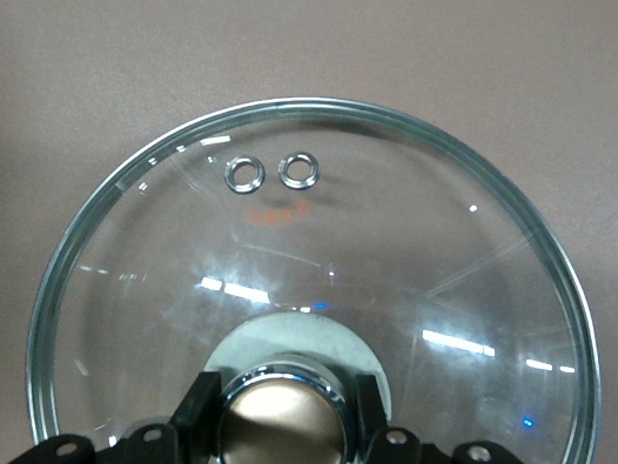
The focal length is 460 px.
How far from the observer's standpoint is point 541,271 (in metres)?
0.199

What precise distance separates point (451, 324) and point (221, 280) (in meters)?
0.107

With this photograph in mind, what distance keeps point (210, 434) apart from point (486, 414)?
12.9cm

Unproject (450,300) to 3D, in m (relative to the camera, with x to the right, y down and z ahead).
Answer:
(0.064, 0.031, 0.205)

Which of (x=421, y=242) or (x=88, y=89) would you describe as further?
(x=88, y=89)

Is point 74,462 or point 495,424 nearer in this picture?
point 74,462

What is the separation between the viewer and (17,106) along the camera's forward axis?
0.749ft

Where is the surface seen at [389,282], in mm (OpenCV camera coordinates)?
(37, 23, 206)

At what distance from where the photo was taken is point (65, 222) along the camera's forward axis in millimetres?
230

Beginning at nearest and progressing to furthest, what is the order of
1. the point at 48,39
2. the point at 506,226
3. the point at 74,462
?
the point at 74,462
the point at 506,226
the point at 48,39

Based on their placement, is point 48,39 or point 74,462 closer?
point 74,462

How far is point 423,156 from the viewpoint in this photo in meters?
0.202

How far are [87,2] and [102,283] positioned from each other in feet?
0.447

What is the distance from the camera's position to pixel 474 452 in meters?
0.107

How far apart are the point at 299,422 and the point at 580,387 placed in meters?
0.122

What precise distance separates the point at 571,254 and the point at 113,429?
23.7cm

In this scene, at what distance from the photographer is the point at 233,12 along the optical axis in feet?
0.719

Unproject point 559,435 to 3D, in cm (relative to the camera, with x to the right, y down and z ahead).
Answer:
(11.3, 9.2, 20.0)

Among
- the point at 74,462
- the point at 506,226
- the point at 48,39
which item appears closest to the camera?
the point at 74,462

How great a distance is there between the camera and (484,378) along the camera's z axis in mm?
204

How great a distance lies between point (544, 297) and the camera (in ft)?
0.656

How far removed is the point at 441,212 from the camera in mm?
204

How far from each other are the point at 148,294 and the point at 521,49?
0.685ft
